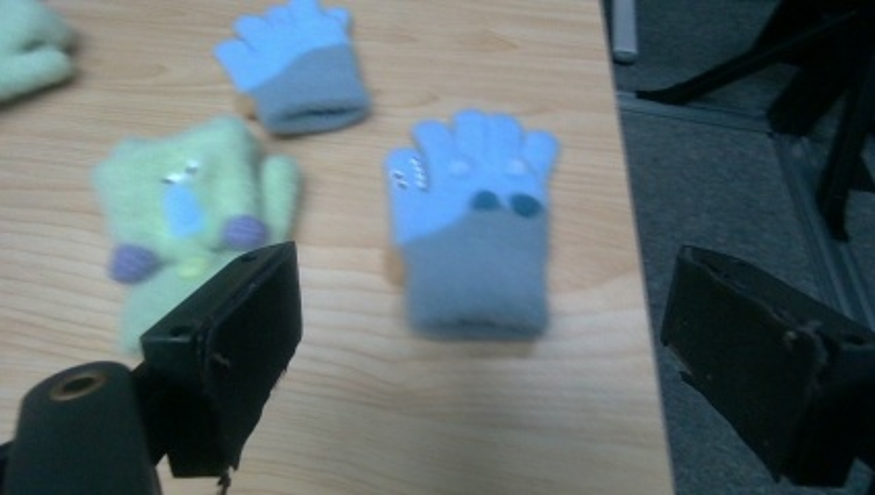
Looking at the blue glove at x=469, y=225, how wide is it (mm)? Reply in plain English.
For the blue glove at x=469, y=225, the width is 70 mm.

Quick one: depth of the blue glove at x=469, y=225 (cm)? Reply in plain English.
The distance from the camera to the blue glove at x=469, y=225 is 19.7 cm.

